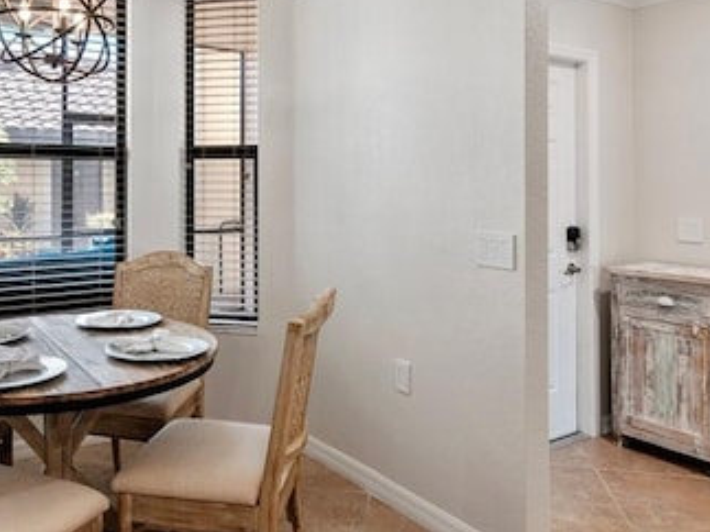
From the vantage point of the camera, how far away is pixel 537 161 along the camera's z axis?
2379 mm

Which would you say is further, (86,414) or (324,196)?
(324,196)

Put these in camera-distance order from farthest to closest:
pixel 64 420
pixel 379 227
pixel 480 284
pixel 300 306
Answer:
1. pixel 300 306
2. pixel 379 227
3. pixel 480 284
4. pixel 64 420

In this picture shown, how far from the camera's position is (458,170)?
2599mm

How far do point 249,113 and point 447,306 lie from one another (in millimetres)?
1620

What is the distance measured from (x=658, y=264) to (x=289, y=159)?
6.90 ft

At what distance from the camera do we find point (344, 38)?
3120 millimetres

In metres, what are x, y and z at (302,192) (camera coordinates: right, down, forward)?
(-0.30, -0.40, 3.47)

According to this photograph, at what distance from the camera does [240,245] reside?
3.61 m

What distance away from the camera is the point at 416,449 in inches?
113

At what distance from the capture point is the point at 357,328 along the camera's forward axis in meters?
3.15

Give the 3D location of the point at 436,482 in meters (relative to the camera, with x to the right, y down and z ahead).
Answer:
(0.31, 0.87, 2.78)

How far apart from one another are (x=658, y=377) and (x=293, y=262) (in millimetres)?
1944

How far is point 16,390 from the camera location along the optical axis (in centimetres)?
175

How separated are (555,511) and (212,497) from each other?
169cm

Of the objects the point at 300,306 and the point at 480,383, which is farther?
the point at 300,306

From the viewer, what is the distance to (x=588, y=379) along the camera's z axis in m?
3.91

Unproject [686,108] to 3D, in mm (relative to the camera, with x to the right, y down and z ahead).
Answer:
(1782, -870, 3782)

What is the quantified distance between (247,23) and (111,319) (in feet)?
6.04

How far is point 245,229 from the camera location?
3596 millimetres

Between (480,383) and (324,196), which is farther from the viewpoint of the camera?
(324,196)

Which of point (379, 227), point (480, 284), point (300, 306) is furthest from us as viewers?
point (300, 306)

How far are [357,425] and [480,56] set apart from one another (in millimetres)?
1759
